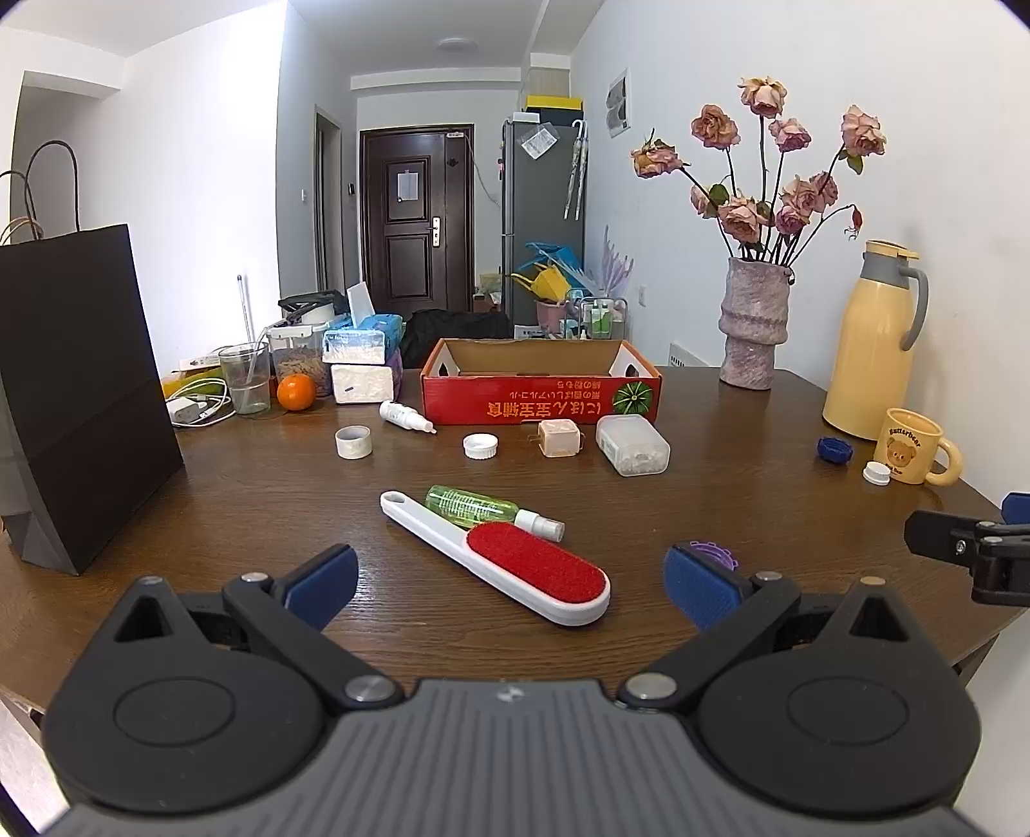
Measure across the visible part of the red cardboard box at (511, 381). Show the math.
Real span ≈ 33.1 cm
Endpoints: (421, 381), (660, 381)
Apparent span = 660 − 421 = 239 px
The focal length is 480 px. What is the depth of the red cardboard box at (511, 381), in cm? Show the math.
Depth = focal length × real span / apparent span = 480 × 33.1 / 239 = 66.5 cm
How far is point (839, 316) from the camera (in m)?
0.877
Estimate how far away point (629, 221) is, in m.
2.260
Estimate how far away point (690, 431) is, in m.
0.663
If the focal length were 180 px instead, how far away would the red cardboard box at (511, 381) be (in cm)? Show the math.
Depth = focal length × real span / apparent span = 180 × 33.1 / 239 = 24.9 cm
